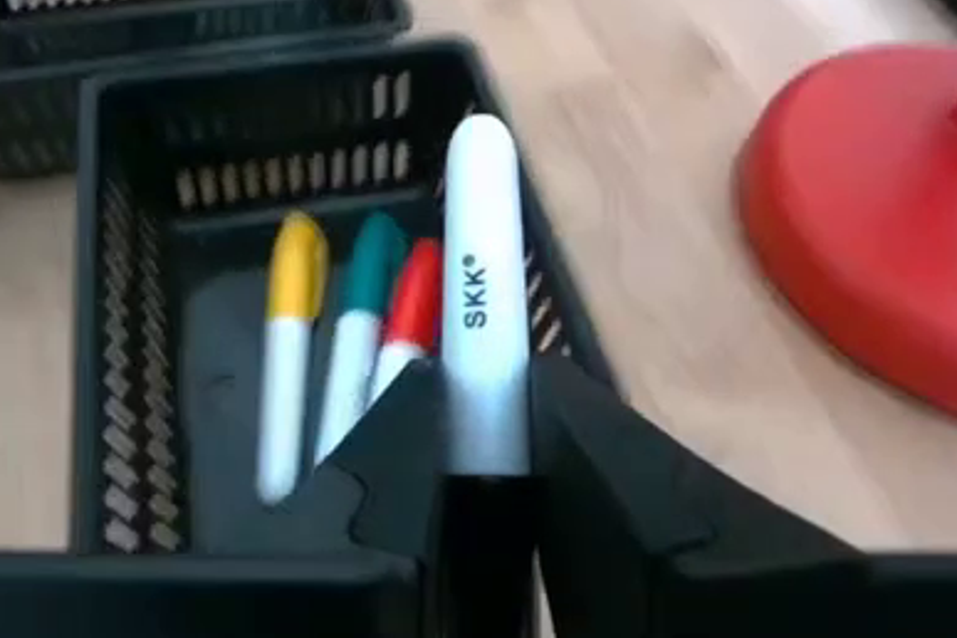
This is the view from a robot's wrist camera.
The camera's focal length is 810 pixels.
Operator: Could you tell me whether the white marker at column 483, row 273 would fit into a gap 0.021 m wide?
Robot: Yes
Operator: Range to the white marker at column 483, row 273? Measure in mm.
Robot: Approx. 102 mm
